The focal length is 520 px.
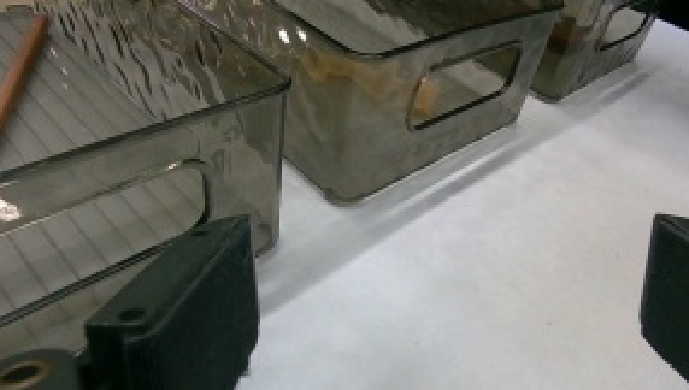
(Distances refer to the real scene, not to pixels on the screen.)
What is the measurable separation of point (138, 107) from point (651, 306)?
0.847ft

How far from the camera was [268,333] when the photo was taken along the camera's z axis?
19.1cm

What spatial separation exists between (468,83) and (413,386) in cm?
22.4

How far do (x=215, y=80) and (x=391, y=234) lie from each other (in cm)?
9.7

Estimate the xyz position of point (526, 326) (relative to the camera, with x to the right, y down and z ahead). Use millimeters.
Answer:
(74, 53, 203)

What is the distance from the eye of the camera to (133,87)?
0.278 meters

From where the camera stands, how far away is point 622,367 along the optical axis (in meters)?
0.191

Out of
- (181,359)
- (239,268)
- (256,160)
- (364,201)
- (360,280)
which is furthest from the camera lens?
(364,201)

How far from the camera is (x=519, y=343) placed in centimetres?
19.7

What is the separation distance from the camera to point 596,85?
0.376m

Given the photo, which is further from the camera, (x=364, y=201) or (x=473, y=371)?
(x=364, y=201)

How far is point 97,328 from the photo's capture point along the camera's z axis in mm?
66

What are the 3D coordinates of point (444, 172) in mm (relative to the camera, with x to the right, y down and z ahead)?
(54, -12, 275)

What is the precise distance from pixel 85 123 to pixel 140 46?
4.9 cm

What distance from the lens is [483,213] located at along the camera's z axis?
0.253 metres

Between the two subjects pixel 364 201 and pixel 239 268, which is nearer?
pixel 239 268

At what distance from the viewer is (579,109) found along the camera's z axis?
346 millimetres

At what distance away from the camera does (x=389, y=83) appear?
0.208m

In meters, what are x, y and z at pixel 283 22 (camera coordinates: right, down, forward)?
(-0.024, -0.070, 0.218)

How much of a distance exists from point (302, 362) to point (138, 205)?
3.94 inches

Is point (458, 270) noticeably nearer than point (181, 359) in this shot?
No

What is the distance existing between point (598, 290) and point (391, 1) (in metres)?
0.249

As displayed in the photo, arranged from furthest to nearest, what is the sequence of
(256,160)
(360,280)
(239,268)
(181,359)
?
(360,280) → (256,160) → (239,268) → (181,359)
